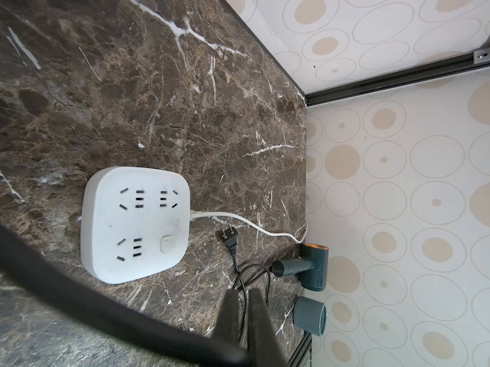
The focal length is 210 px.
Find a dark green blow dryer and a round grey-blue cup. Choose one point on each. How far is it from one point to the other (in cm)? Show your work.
Dark green blow dryer: pixel (311, 265), depth ≈ 55.3 cm
Round grey-blue cup: pixel (309, 314), depth ≈ 54.6 cm
Offset in the image plane ≈ 11.9 cm
Depth offset = 55.3 − 54.6 = 0.7 cm
Straight-line distance = √(offset in the image plane² + depth offset²) = √(11.9² + 0.7²) = 11.9 cm
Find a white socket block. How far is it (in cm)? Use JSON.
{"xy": [135, 210], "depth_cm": 18.9}
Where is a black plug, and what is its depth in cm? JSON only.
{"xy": [225, 235], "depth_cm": 32.2}
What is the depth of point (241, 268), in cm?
37.4
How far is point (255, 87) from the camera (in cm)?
41.4
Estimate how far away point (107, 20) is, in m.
0.197
